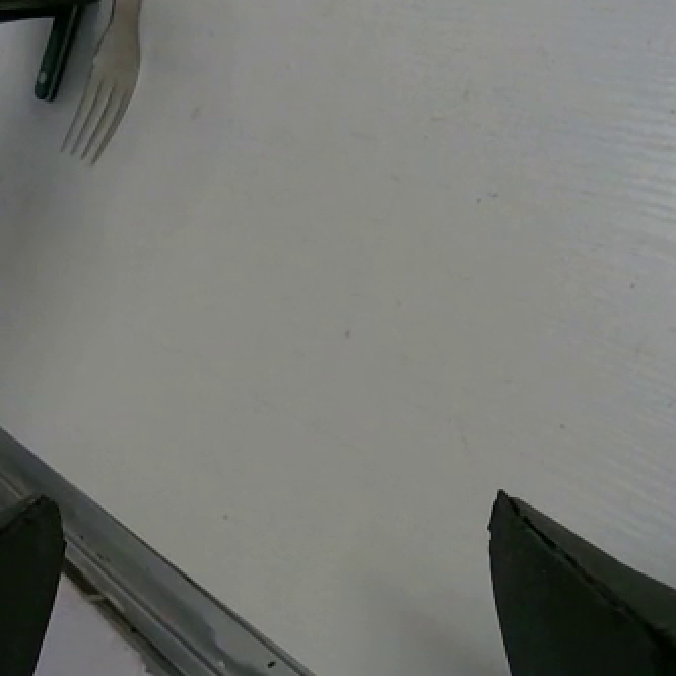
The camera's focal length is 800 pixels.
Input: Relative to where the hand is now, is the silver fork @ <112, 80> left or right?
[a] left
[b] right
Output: [a]
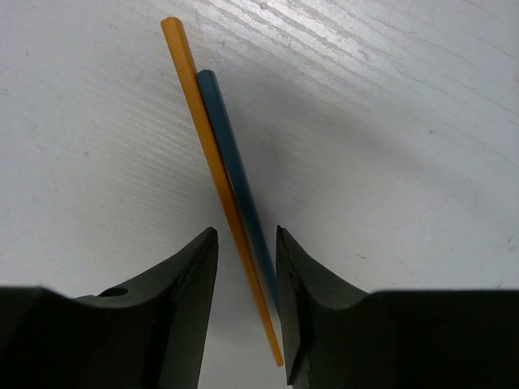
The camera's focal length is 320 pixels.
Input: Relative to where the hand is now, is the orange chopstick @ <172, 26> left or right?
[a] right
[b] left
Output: [b]
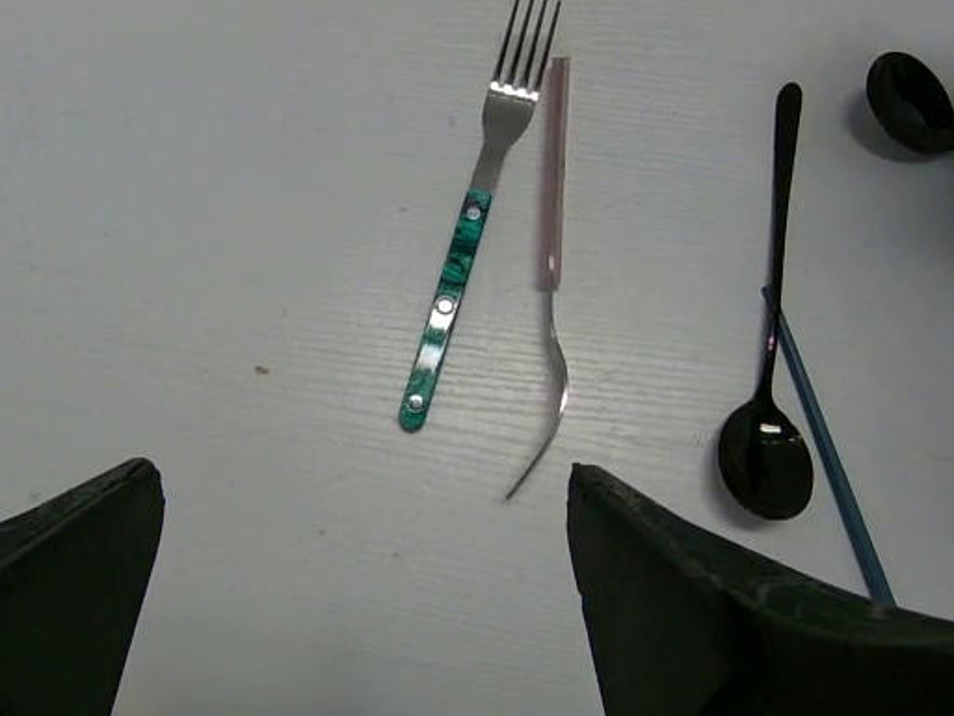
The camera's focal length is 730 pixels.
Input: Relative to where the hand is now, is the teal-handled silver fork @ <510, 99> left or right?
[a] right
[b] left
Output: [a]
